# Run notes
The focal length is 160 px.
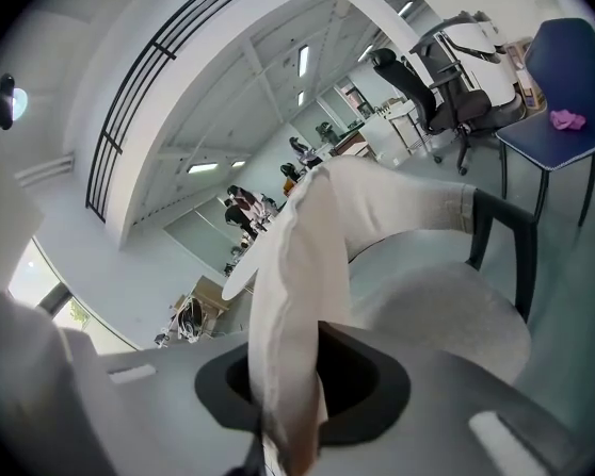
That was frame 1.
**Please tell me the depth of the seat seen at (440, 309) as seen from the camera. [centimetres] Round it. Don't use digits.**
twenty-five centimetres

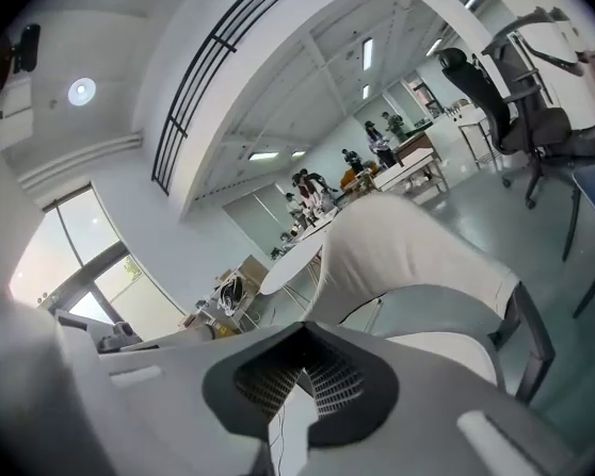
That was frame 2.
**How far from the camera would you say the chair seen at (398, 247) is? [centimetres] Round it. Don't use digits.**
thirty-five centimetres

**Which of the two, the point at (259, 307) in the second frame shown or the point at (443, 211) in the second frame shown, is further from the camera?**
the point at (259, 307) in the second frame shown

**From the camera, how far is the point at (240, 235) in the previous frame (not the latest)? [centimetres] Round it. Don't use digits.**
five hundred fifty-six centimetres

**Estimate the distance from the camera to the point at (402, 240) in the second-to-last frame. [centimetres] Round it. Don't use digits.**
ninety-eight centimetres

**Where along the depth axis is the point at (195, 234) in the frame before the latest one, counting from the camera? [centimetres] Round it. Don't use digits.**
four hundred eleven centimetres

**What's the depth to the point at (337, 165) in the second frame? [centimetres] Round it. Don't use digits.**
five hundred forty-nine centimetres

